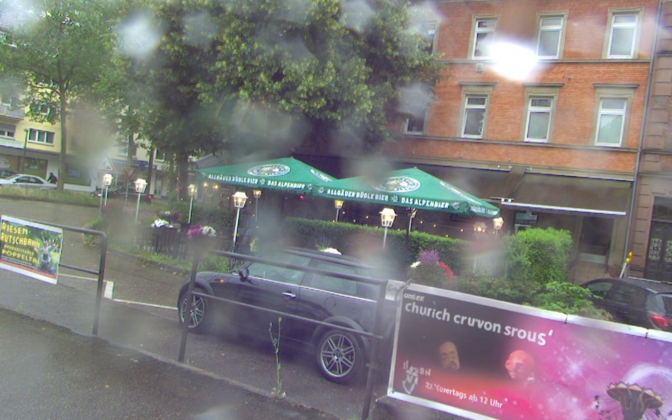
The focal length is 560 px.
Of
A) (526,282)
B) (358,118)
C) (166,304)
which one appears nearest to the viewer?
(166,304)

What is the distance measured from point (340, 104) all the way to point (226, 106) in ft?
19.4

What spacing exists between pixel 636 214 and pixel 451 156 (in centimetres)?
789

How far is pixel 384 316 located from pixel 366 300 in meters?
0.41

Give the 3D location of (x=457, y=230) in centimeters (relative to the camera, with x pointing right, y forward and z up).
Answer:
(551, 2571, -91)

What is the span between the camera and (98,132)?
48276mm

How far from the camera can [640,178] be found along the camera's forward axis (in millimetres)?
22317

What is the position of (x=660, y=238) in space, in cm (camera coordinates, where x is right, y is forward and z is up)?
(1258, 2200, -105)

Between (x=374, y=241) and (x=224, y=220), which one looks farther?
(x=224, y=220)

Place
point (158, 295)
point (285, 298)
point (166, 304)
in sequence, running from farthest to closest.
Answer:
point (158, 295) > point (166, 304) > point (285, 298)

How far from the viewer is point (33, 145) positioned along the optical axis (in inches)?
2164

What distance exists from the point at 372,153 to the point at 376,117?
88.1 inches

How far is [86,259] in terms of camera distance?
1476 centimetres

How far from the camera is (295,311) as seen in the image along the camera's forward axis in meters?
7.01

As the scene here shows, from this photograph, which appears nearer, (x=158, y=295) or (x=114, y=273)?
(x=158, y=295)

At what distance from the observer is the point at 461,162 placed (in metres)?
25.7

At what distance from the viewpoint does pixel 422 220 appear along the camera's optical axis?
86.9ft

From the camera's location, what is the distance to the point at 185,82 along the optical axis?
67.6ft

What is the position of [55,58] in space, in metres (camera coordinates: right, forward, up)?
(-17.30, 34.76, 8.99)

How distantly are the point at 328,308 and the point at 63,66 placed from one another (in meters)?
33.8

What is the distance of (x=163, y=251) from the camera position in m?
17.7

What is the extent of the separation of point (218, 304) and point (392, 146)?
20614mm

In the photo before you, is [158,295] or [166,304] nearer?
[166,304]
